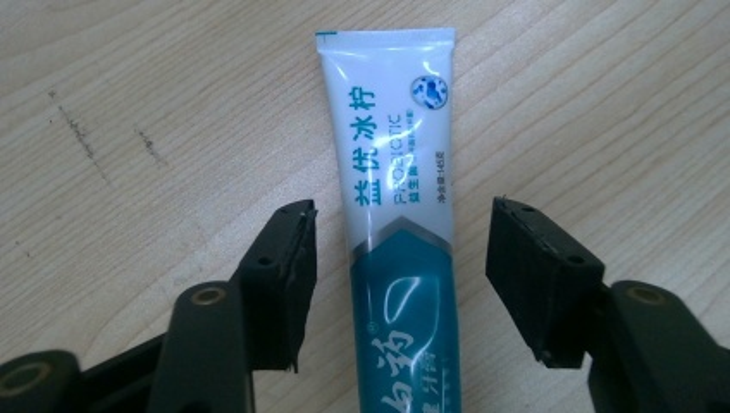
1. What's the z-distance of point (264,136) from the camera?
A. 134 millimetres B. 95 millimetres
A.
2. Is distance camera to point (176,62) smaller than 60 millimetres?
A. Yes B. No
B.
3. How far is point (198,78) from me, looking through this camera?
A. 240 millimetres B. 135 millimetres
B.
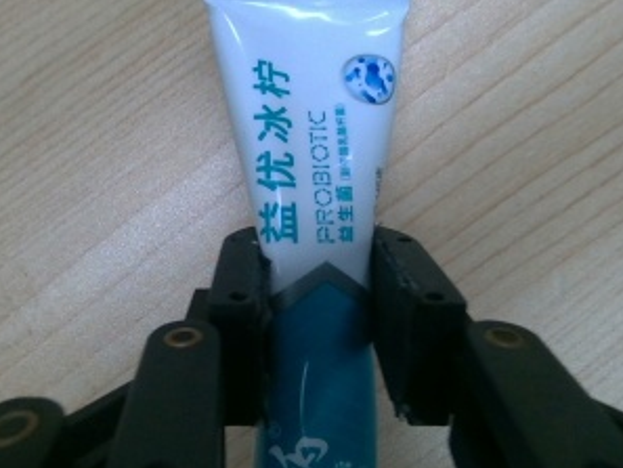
4. What's the z-distance of point (36,296) from the camera?
A. 211 millimetres B. 111 millimetres
B.
5. Is distance camera to point (5,135) smaller than 50 millimetres?
A. No B. Yes
A.
6. How far is point (99,19) from me, looking through this camera?
A. 109 millimetres B. 50 millimetres
A.
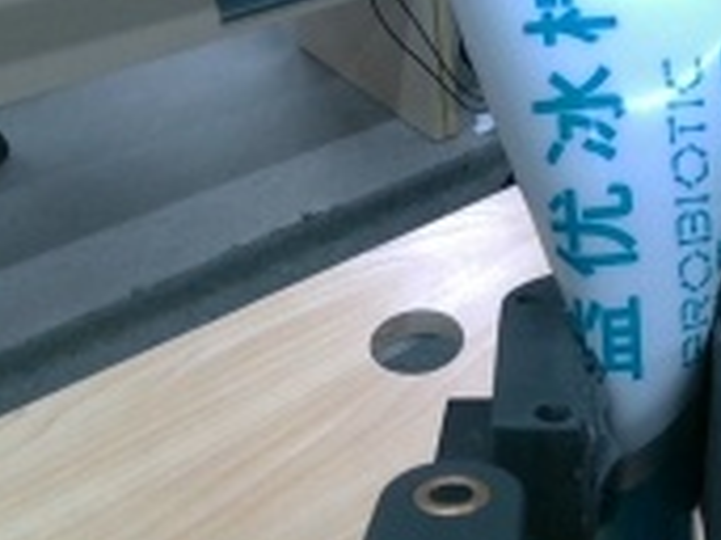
7. What's the z-distance of point (61,225) from the camera?
A. 2595 millimetres B. 1737 millimetres
B.
8. Is distance camera to point (655,158) smaller than 33 millimetres?
A. Yes B. No
B.
9. How far is point (664,457) from me, looking through this camera?
A. 42 millimetres B. 89 millimetres C. 187 millimetres
B.
